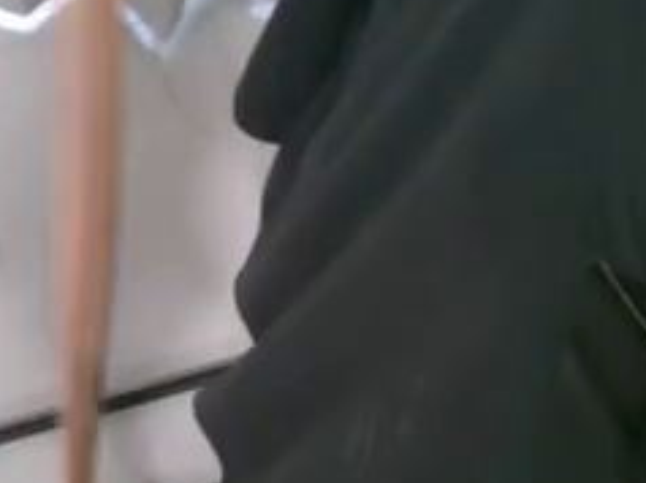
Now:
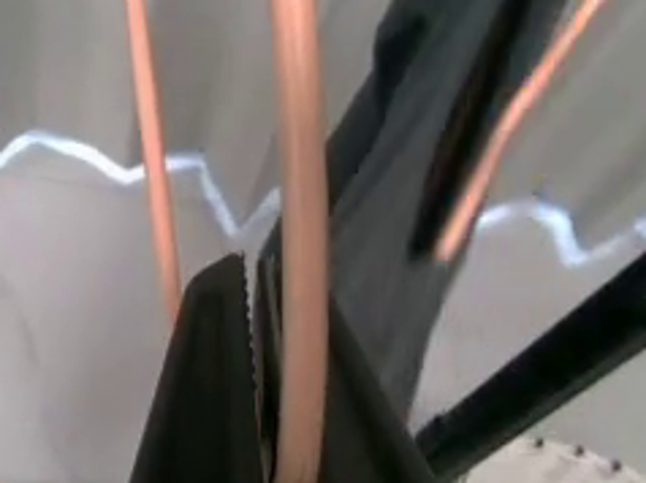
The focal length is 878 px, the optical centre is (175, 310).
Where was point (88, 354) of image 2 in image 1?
[58, 237]
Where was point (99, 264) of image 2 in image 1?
[34, 135]
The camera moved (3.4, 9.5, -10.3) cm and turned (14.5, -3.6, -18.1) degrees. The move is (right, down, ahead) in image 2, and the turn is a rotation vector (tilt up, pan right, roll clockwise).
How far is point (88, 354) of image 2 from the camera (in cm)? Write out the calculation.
Same point in image 1: (58, 237)
Lens distortion: small
With the camera's turn undone = (58, 237) rotated by (-14.5, 3.6, 18.1) degrees = (106, 433)
Shift in y = 433 - 354 = 79 px
Pixels from centre = 433 - 310 = 123 px
Depth = (focal length * move down - pixels from centre * move ahead) / shift = (878 * 9.5 - 123 * (-10.3)) / 79 = (8341 - (-1266.9)) / 79 = 9607.9 / 79 = 121.6 cm
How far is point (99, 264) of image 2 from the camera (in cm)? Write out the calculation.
Same point in image 1: (34, 135)
Lens distortion: small
With the camera's turn undone = (34, 135) rotated by (-14.5, 3.6, 18.1) degrees = (117, 331)
Shift in y = 331 - 264 = 67 px
Pixels from centre = 331 - 310 = 21 px
Depth = (focal length * move down - pixels from centre * move ahead) / shift = (878 * 9.5 - 21 * (-10.3)) / 67 = (8341 - (-216.3)) / 67 = 8557.3 / 67 = 127.7 cm
